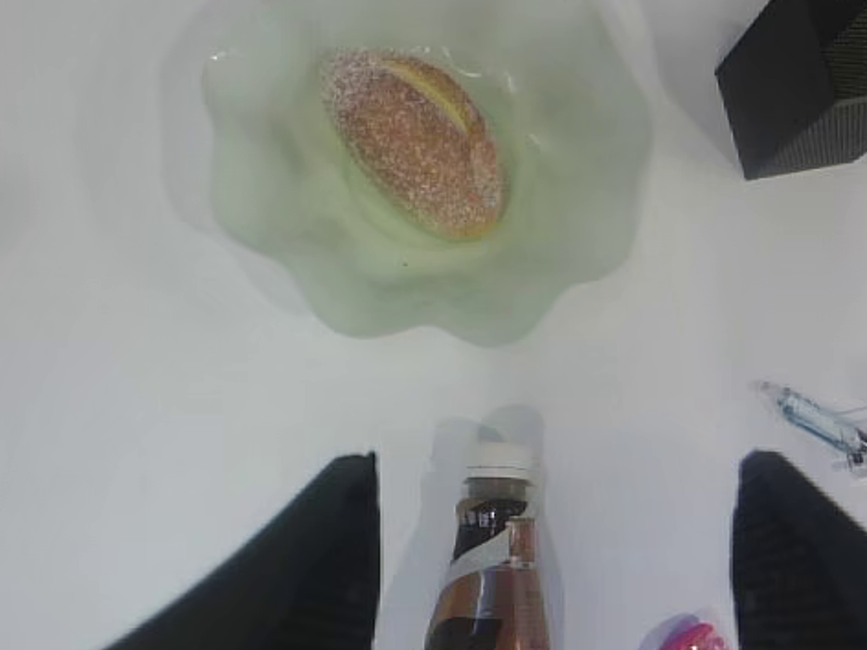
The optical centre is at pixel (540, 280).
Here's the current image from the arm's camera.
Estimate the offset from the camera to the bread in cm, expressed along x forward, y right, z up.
[42.5, -6.3, 7.5]
